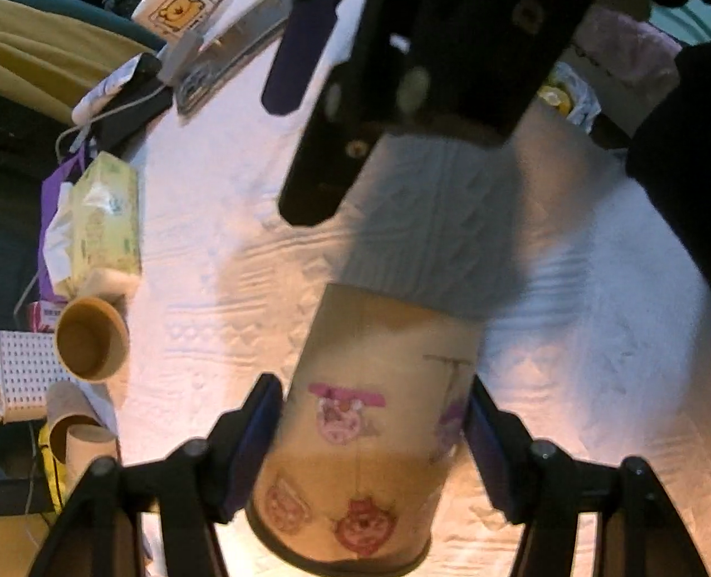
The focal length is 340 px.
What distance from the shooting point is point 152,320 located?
23.0 cm

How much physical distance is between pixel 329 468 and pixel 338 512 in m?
0.01

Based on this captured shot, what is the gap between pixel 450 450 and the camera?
0.09 meters

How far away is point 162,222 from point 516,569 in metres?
0.29

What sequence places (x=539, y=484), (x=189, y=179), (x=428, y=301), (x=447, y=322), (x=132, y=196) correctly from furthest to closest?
(x=132, y=196) > (x=189, y=179) > (x=428, y=301) > (x=447, y=322) > (x=539, y=484)

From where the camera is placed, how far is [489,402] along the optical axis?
0.301 ft

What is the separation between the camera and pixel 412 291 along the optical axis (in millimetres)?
144

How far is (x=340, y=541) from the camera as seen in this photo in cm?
7.4

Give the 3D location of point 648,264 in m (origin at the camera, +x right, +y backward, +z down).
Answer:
(0.119, -0.100, -0.011)

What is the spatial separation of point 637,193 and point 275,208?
0.601ft

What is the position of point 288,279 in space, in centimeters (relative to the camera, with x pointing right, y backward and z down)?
(-3.5, -17.4, -0.5)

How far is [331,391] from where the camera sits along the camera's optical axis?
84 mm

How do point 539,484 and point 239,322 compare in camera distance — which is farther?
point 239,322

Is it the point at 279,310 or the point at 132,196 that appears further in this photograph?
the point at 132,196

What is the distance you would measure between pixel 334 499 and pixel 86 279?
0.25 m

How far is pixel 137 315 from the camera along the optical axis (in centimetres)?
24.2

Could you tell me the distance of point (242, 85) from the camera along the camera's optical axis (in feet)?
0.72

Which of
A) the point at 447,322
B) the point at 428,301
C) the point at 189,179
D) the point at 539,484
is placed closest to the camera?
the point at 539,484

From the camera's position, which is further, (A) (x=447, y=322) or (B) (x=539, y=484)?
(A) (x=447, y=322)

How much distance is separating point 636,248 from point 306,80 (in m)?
0.16

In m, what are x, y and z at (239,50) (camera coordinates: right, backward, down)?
(-0.096, -0.216, -0.195)

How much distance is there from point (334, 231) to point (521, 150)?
0.10 m

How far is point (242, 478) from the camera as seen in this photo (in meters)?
0.07
